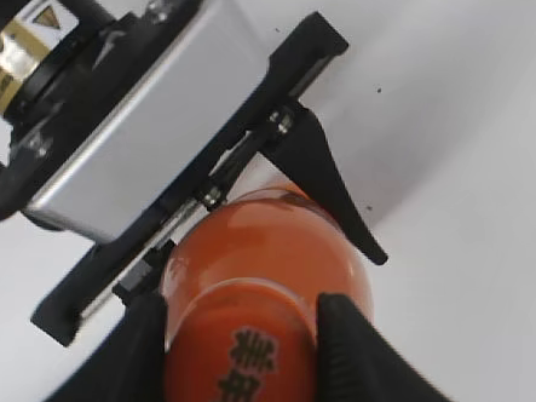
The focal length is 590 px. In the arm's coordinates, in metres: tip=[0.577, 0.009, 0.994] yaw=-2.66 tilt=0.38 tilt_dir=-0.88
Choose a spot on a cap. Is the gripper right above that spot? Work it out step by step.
Cap: pixel (241, 371)
Spot straight below the gripper: (243, 341)
Error right in the image: about 0.000 m
Error up in the image: about 0.001 m
Image right, in the arm's axes = (cos(yaw), sin(yaw)) = (cos(-2.66), sin(-2.66)) = (-0.886, -0.463)
Image up, in the arm's axes = (-sin(yaw), cos(yaw)) = (0.463, -0.886)
Move = error right * image right + error up * image up = 0.000 * (-0.886, -0.463) + 0.001 * (0.463, -0.886) = (0.000, -0.001) m
New position = tip + move = (0.577, 0.009) + (0.000, -0.001) = (0.577, 0.008) m
Distance to move = sqrt(0.000^2 + (-0.001)^2) = 0.001 m
Lined up (within 0.02 m)? 0.001 < 0.02, so yes
